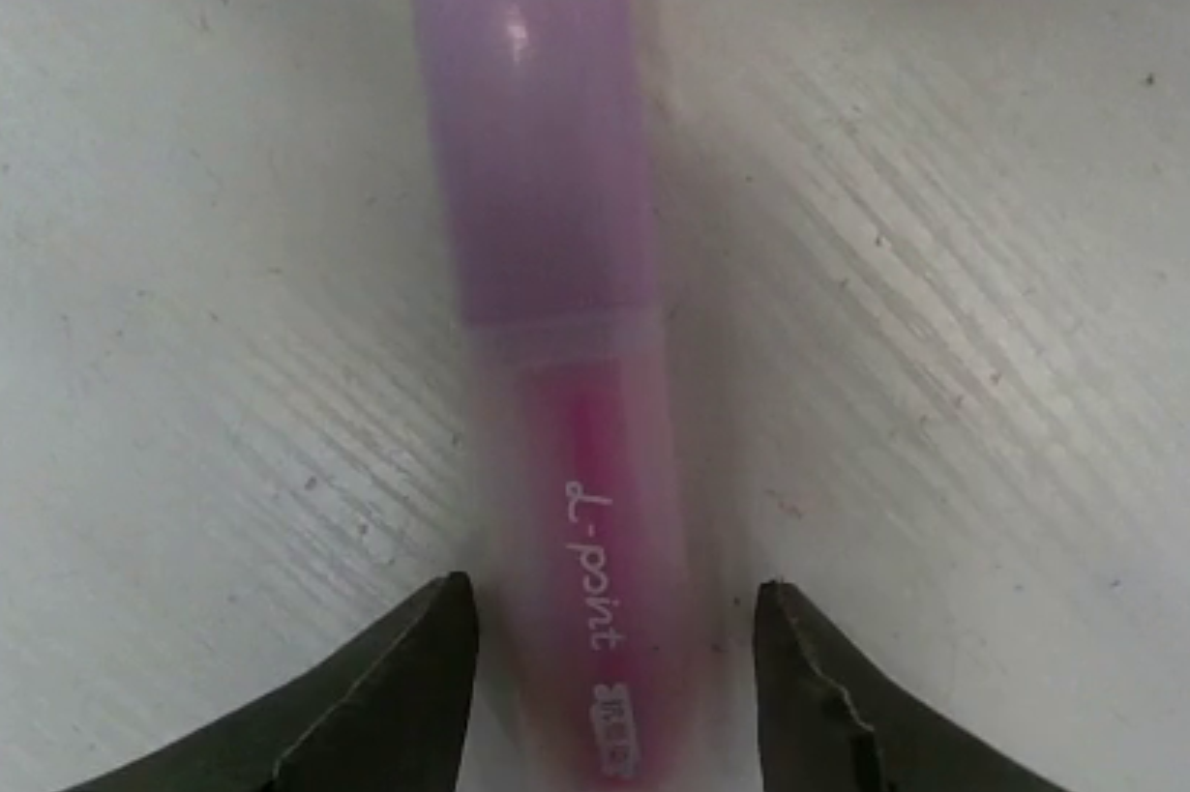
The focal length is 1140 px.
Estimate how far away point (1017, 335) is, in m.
0.14
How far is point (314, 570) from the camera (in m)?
0.15
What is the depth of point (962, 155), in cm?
13.7
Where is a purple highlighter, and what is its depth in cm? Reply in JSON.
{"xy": [520, 15], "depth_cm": 11.8}
